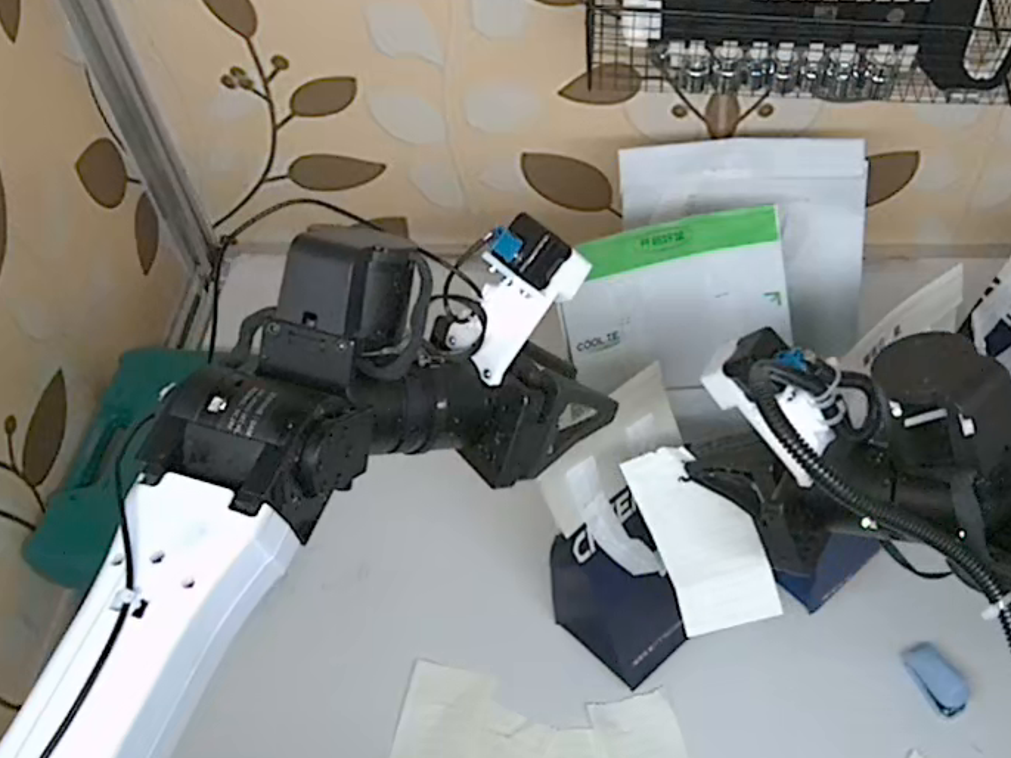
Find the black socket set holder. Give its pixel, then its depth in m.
(963, 15), 0.850 m
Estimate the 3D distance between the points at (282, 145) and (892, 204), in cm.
67.0
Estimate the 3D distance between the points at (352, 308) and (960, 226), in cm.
87.4
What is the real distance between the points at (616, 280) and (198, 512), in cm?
47.4
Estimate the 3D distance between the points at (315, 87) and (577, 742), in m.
0.688
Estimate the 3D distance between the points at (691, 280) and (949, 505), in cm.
39.0
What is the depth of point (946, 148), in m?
1.164
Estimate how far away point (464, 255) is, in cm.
59.5
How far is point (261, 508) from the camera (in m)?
0.469
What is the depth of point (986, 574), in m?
0.542
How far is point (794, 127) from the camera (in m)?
1.147
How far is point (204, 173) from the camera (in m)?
1.198
